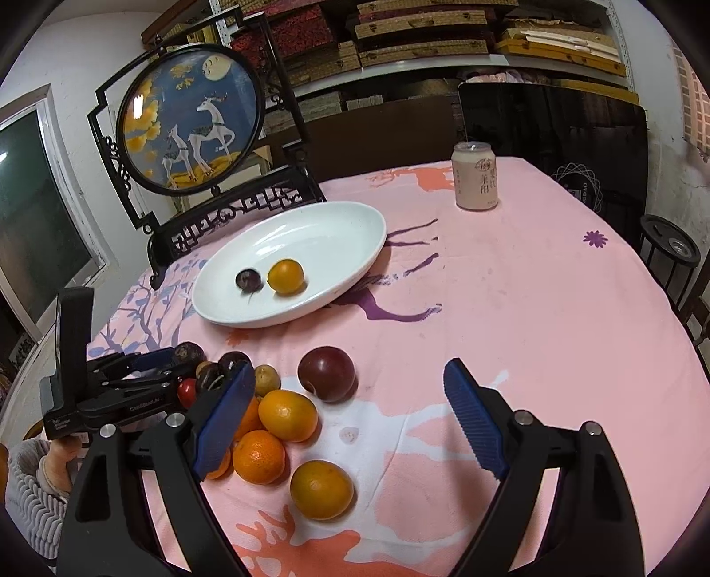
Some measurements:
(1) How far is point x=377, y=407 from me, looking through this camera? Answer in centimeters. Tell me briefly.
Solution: Point x=377, y=407 lies at roughly 17.6 centimeters from the camera.
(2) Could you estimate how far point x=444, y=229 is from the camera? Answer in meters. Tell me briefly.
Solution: In camera coordinates, point x=444, y=229 has a depth of 0.327 meters.
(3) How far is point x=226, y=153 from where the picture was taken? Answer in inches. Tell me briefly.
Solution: Point x=226, y=153 sits 16.8 inches from the camera.
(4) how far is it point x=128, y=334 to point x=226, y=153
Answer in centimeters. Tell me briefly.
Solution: Between point x=128, y=334 and point x=226, y=153, the distance is 37.0 centimeters.
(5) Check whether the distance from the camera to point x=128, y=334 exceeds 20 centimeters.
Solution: yes
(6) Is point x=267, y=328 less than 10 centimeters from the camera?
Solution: no
